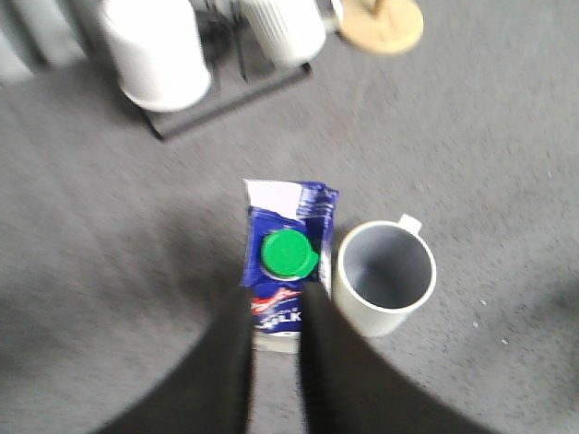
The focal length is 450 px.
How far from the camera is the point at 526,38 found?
2.180 ft

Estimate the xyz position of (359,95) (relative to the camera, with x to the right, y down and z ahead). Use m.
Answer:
(0.097, -0.169, 0.622)

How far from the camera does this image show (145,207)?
0.534 meters

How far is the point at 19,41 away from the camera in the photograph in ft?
1.966

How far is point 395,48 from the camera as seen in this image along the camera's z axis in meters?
0.650

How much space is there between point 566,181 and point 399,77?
0.821 ft

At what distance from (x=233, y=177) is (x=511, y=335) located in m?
0.351

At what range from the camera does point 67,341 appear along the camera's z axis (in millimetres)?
457

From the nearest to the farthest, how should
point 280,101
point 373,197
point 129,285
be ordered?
point 129,285 < point 373,197 < point 280,101

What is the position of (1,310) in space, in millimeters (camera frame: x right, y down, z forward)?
(-293, 95, 468)

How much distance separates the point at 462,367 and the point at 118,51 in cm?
46.3

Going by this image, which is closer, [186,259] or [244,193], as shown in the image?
[186,259]

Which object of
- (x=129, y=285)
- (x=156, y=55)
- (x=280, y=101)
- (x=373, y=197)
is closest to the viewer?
(x=156, y=55)

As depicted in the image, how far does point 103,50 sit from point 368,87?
0.383 metres

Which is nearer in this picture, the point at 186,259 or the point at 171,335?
the point at 171,335

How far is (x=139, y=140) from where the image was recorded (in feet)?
1.904

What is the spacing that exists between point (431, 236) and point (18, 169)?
0.501 metres

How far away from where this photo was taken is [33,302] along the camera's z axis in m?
0.474

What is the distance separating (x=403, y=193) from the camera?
0.548 meters

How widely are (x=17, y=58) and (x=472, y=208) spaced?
618mm

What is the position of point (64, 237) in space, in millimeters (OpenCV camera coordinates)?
(-253, 22, 512)

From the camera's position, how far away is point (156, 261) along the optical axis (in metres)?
0.502

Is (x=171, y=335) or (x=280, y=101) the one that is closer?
(x=171, y=335)
